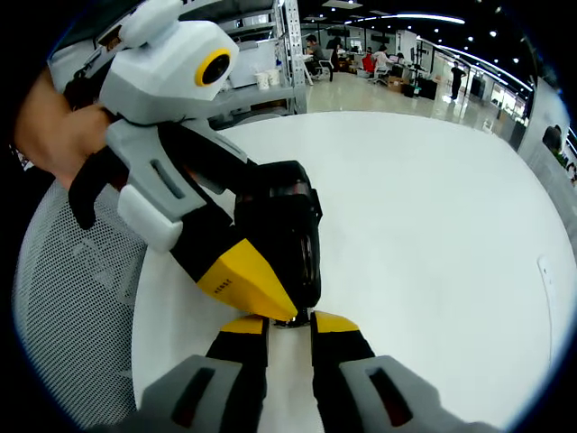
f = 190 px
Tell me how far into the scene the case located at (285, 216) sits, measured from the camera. 9.8 centimeters.
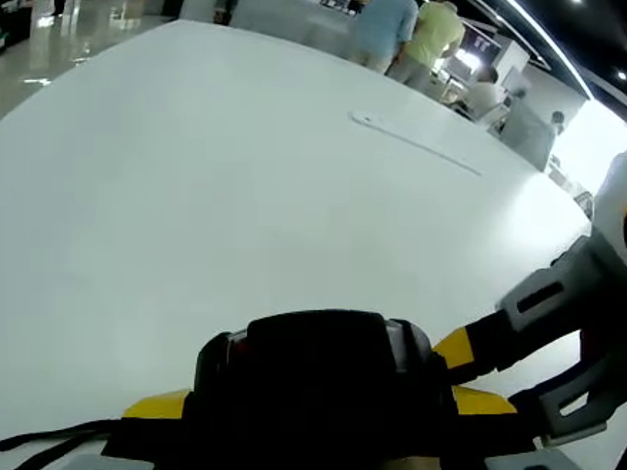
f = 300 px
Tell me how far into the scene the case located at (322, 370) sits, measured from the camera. 6.7 centimeters.
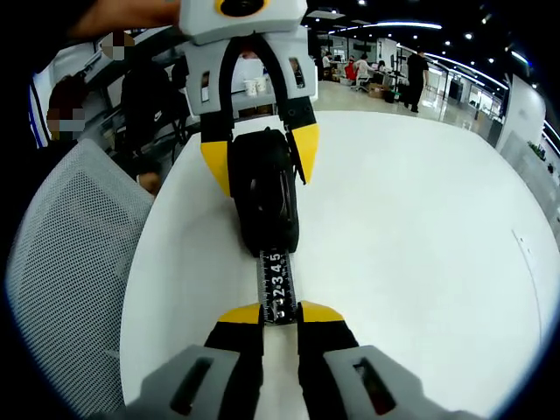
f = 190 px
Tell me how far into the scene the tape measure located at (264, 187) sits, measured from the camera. 12.8 centimeters.
